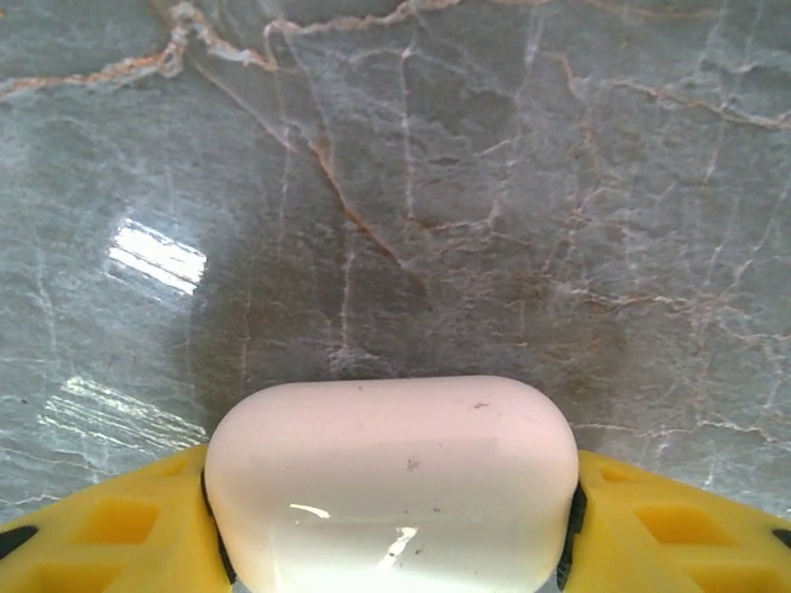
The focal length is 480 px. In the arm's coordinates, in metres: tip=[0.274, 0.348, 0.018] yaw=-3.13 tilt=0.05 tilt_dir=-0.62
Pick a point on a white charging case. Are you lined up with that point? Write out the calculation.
White charging case: at (391, 470)
Where the gripper would land: (402, 474)
Offset right in the image: about -0.001 m
Offset up in the image: about 0.019 m
Image right, in the arm's axes = (cos(yaw), sin(yaw)) = (cos(-3.13), sin(-3.13)) = (-1.000, -0.012)
Image up, in the arm's axes = (-sin(yaw), cos(yaw)) = (0.012, -1.000)
Move = offset right * image right + offset up * image up = -0.001 * (-1.000, -0.012) + 0.019 * (0.012, -1.000) = (0.001, -0.019) m
New position = tip + move = (0.274, 0.348) + (0.001, -0.019) = (0.275, 0.329) m
Length of the move = sqrt(0.001^2 + (-0.019)^2) = 0.019 m
Lined up (within 0.02 m)? 0.019 < 0.02, so yes
